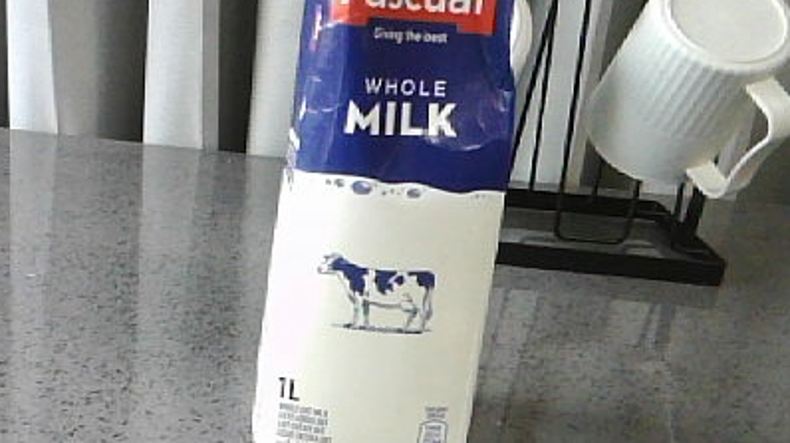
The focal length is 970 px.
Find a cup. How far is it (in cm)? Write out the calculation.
Pixel: (711, 40)
Opposite edges: (628, 37), (786, 136)
Span in the image = √((786 − 628)² + (136 − 37)²) = 186 px
True span ≈ 9.5 cm
Distance = focal length × true span / span in the image = 970 × 9.5 / 186 = 49.5 cm
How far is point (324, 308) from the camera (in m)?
0.310
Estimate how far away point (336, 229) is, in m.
0.299
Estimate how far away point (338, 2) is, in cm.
27.7
